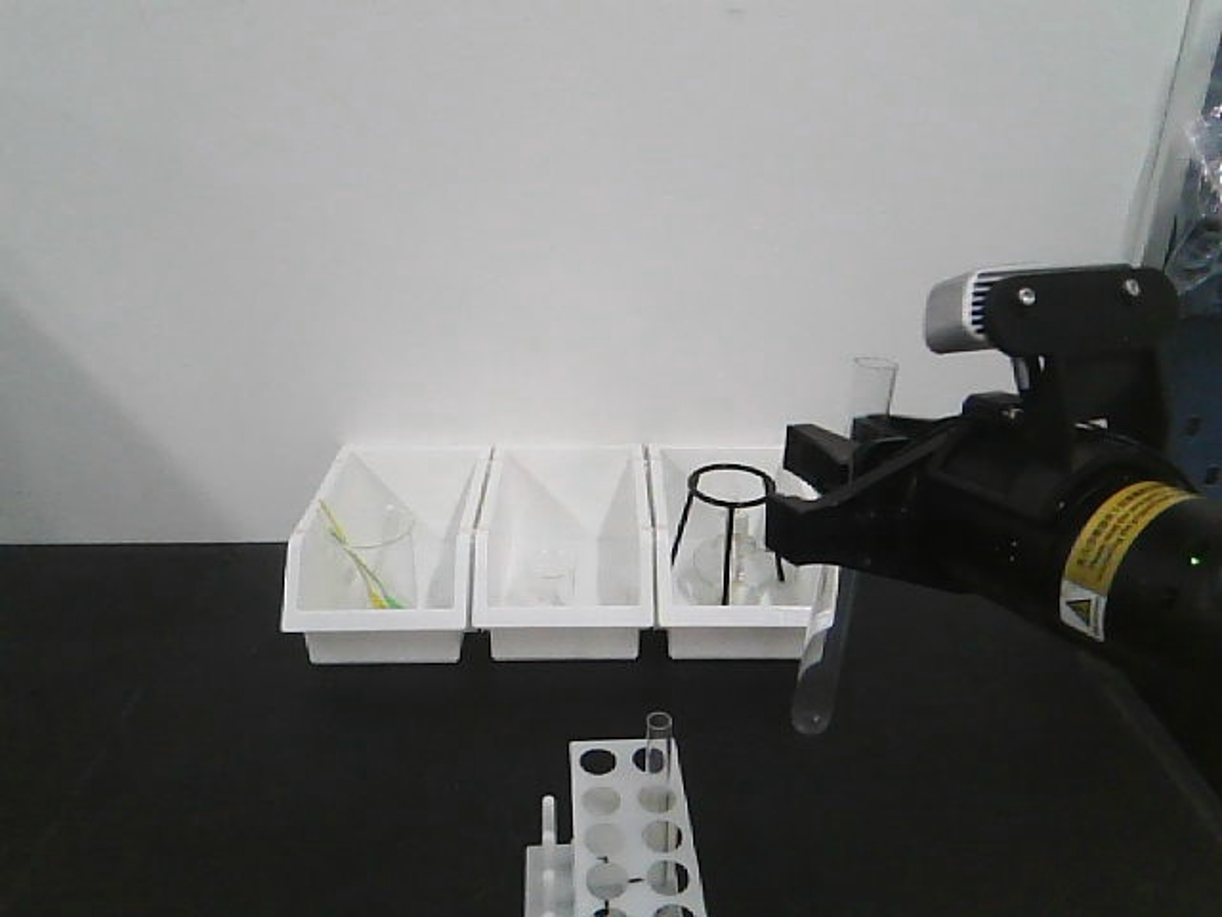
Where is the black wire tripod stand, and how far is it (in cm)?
(695, 493), 98.0 cm
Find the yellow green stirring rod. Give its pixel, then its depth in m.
(379, 591), 0.903 m
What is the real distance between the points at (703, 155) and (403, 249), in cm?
29.4
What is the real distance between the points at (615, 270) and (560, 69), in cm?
18.6
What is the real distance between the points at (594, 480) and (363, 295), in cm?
29.6
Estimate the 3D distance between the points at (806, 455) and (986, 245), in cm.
62.9
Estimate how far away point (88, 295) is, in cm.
90.6
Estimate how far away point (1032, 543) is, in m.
0.286
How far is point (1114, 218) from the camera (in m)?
0.893
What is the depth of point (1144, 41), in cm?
82.2
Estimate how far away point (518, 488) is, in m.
0.987
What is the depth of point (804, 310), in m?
0.922
